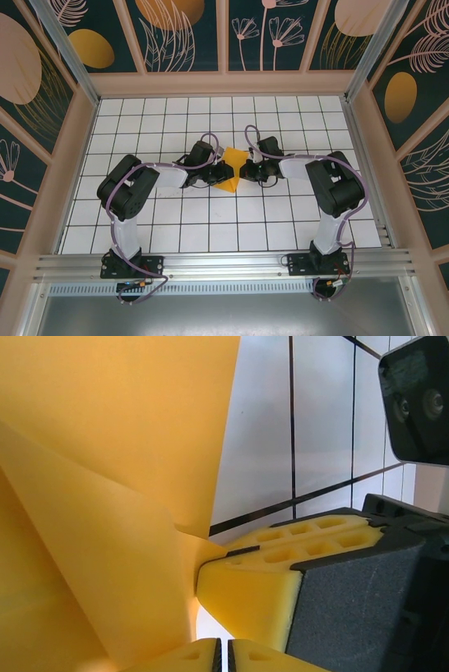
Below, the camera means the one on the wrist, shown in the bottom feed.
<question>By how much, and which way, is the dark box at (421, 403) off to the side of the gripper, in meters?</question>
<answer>0.068 m right to line up with the dark box at (421, 403).</answer>
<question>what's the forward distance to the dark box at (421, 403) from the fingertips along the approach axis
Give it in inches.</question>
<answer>That'd be 2.0 in.</answer>
